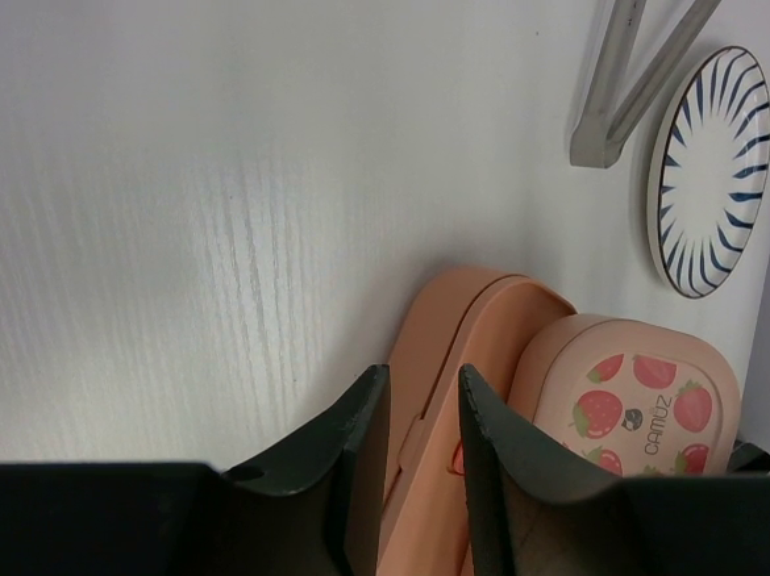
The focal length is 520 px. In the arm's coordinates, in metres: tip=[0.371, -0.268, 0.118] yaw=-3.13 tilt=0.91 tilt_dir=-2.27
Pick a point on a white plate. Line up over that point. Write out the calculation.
White plate: at (707, 179)
Going straight down, the gripper lands at: (276, 316)
Error right in the picture ≈ 0.390 m
Error up in the picture ≈ 0.060 m
Picture right, in the arm's axes = (cos(yaw), sin(yaw)) = (cos(-3.13), sin(-3.13)) = (-1.000, -0.012)
Picture up, in the arm's axes = (-sin(yaw), cos(yaw)) = (0.012, -1.000)
Move = error right × picture right + error up × picture up = 0.390 × (-1.000, -0.012) + 0.060 × (0.012, -1.000) = (-0.389, -0.065) m
Goal = tip + move = (0.371, -0.268) + (-0.389, -0.065) = (-0.018, -0.333) m
Length of the move = √((-0.389)² + (-0.065)²) = 0.394 m
Already lined up (within 0.02 m)? 0.394 ≥ 0.02, so no
